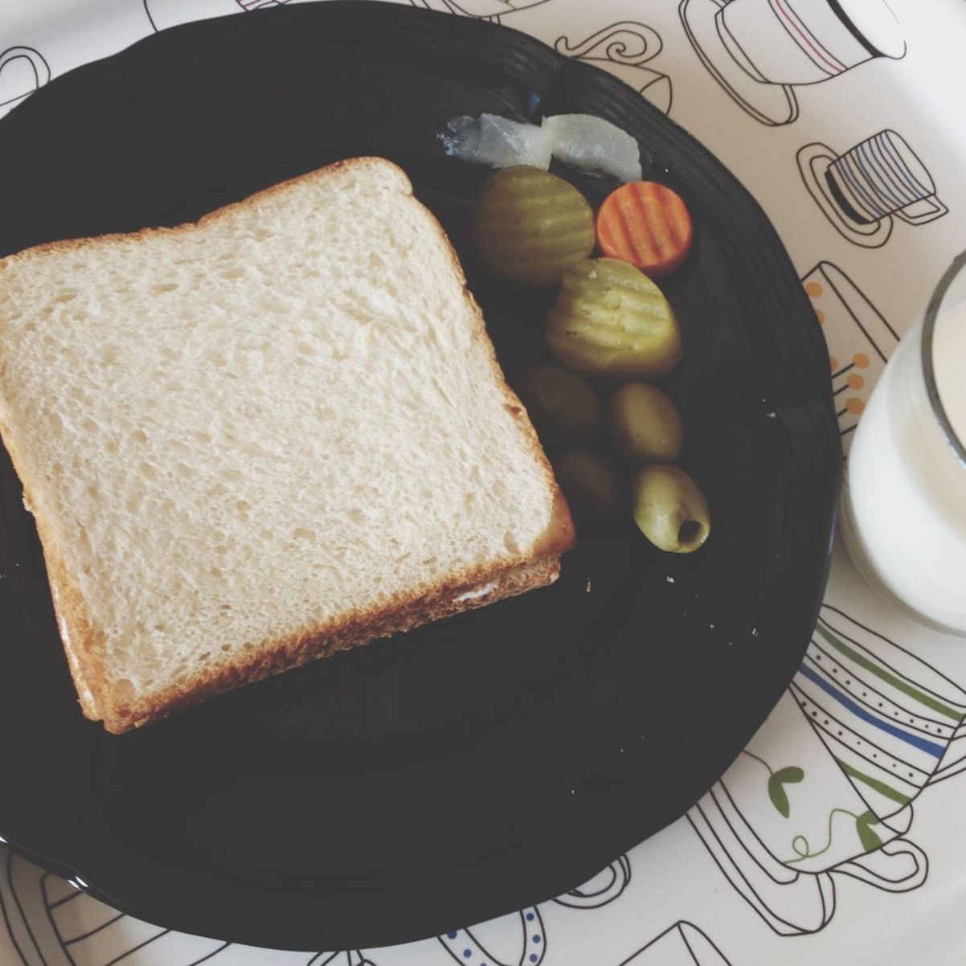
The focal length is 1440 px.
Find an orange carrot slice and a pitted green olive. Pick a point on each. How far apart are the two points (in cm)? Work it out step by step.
Orange carrot slice: at (645, 227), depth ~ 35.9 cm
Pitted green olive: at (670, 509), depth ~ 33.7 cm
Difference across the image ~ 7.0 cm
Depth difference = 35.9 - 33.7 = 2.2 cm
Straight-line distance = sqrt(difference across the image**2 + depth difference**2) = sqrt(7.0**2 + 2.2**2) = 7.3 cm
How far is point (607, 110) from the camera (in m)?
0.368
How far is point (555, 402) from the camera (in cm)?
34.6
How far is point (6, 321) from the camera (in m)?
0.340
